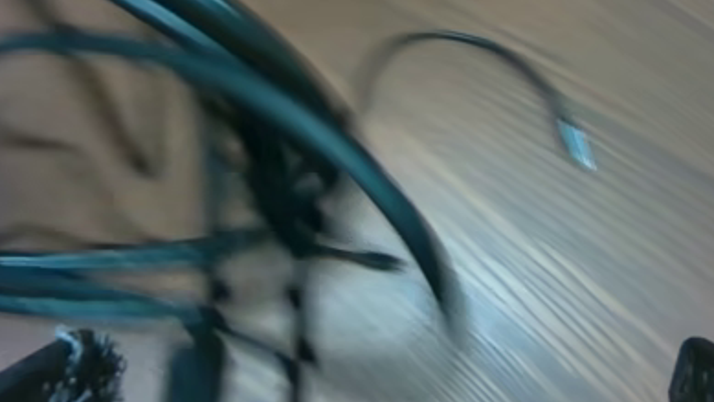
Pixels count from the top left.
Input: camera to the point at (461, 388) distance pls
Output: 372mm
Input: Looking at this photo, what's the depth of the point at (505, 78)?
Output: 418mm
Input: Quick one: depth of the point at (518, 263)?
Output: 387mm
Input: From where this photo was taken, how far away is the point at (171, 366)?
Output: 384mm
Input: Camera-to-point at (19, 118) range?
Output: 428mm
